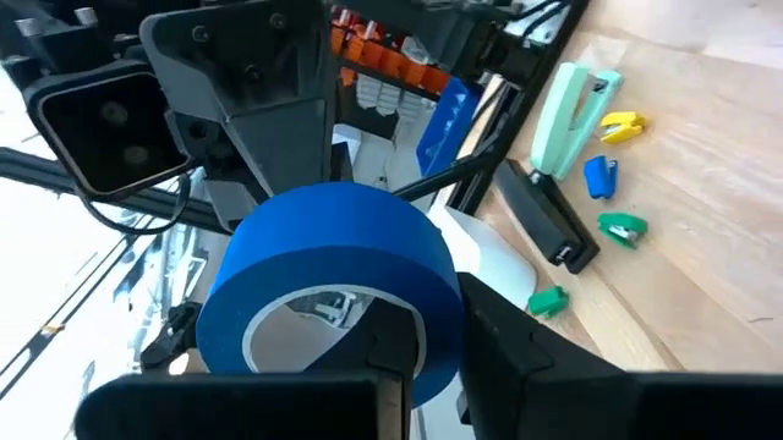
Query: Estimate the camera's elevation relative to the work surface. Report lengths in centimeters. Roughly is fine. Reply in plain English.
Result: The camera is at 28cm.
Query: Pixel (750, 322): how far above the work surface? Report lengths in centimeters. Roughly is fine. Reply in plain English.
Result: It's 0cm up.
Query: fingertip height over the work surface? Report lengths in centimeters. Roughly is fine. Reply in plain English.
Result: The drop is 23cm.
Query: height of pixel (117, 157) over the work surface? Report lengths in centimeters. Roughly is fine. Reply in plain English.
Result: Its height is 35cm.
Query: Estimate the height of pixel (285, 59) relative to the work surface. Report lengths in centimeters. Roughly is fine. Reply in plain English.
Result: It's 29cm up.
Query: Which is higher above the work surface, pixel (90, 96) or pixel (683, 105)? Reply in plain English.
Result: Pixel (90, 96) is higher.
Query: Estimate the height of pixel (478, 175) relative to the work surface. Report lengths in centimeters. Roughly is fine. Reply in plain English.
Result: Its height is 2cm.
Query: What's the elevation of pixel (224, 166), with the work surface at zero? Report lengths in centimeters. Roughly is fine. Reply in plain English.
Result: It's 31cm up.
